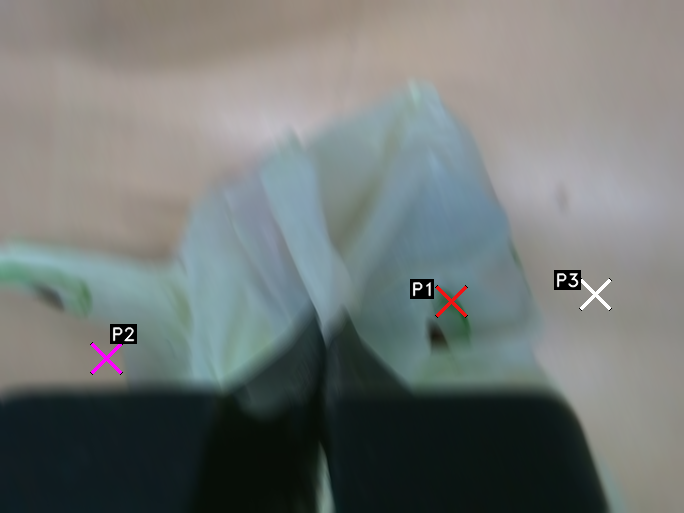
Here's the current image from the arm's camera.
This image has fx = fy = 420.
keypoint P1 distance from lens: 9.5 inches
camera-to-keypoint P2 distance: 12.4 inches
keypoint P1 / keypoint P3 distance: 3.4 inches
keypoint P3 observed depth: 9.7 inches
